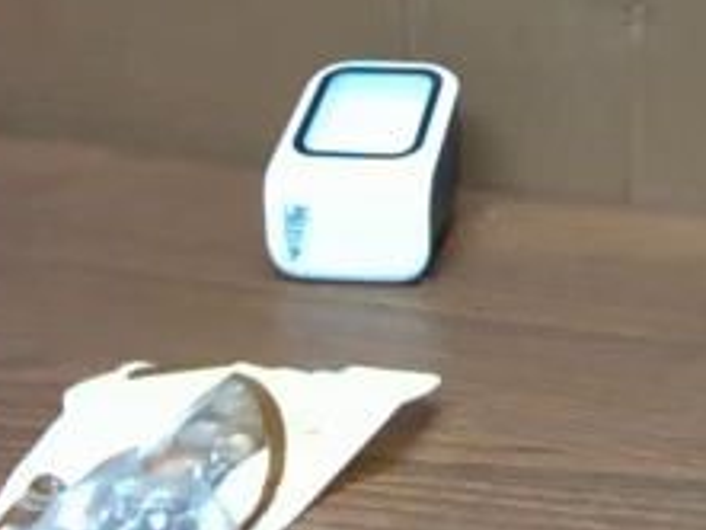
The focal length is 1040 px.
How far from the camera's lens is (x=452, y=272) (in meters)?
0.579

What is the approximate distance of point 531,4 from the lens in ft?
2.035

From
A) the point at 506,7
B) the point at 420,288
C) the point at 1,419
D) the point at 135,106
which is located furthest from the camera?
the point at 135,106

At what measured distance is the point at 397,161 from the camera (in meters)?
0.562

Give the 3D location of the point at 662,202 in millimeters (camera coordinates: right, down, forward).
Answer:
(194, -39, 632)

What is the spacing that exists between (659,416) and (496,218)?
0.761 ft

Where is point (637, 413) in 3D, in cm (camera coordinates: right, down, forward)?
(12.3, 6.5, 43.9)

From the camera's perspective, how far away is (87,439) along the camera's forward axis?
0.427m

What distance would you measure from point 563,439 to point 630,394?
45 millimetres

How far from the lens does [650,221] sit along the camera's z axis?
2.022ft

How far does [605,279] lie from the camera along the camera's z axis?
553mm

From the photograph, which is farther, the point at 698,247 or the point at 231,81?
the point at 231,81

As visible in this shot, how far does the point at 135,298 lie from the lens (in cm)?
59.0

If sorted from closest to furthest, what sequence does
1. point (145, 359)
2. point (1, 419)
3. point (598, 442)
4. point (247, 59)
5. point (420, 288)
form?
1. point (598, 442)
2. point (1, 419)
3. point (145, 359)
4. point (420, 288)
5. point (247, 59)

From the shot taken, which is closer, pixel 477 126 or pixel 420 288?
pixel 420 288

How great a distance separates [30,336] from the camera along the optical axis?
564 mm

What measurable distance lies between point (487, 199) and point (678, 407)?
0.259 meters

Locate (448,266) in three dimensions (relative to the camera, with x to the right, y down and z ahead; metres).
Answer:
(0.055, 0.001, 0.588)

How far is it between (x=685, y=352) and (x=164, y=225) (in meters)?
0.339

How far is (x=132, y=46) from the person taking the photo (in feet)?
2.561

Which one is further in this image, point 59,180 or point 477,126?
point 59,180

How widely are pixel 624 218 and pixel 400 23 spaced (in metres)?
0.189

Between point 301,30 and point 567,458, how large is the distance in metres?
0.389
